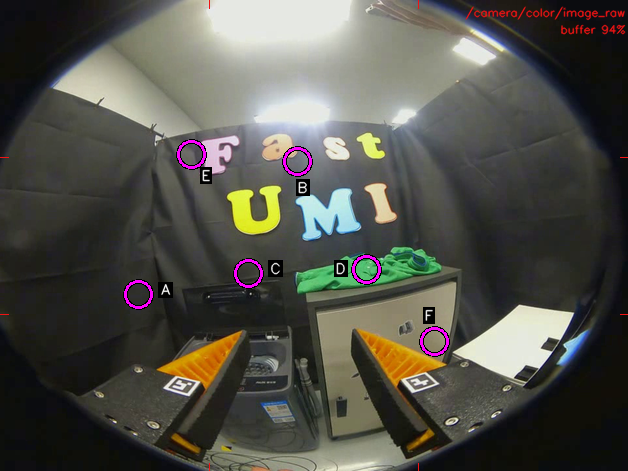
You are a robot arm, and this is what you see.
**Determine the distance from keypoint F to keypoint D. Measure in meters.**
0.27m

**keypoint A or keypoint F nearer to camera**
keypoint F

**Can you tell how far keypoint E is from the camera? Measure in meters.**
1.13m

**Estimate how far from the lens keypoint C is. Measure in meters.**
1.13m

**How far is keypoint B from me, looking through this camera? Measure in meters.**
1.31m

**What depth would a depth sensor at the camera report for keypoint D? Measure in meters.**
0.51m

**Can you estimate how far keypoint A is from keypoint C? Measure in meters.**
0.62m

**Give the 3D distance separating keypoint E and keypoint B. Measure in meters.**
0.70m

